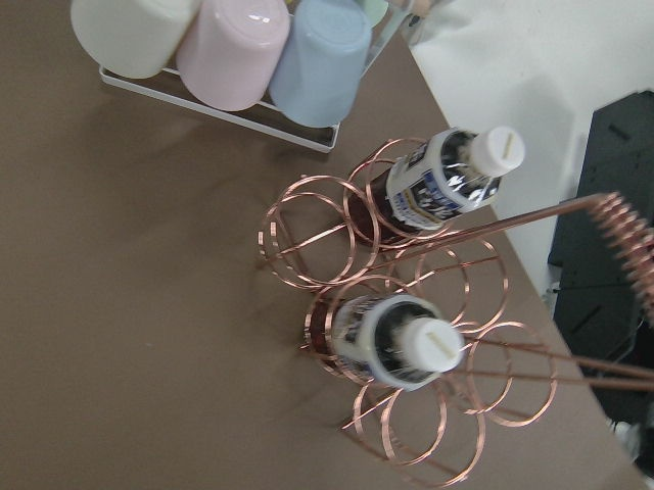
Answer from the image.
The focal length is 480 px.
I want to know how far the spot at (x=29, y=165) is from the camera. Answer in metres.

Around 0.421 m.

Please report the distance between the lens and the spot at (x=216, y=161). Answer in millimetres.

456 mm from the camera.

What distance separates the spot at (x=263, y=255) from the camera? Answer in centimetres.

I'd say 44.7 cm.

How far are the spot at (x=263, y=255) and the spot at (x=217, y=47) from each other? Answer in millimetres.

approx 187 mm

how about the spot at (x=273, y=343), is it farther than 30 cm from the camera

Yes.

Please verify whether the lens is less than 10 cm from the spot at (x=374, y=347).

No.

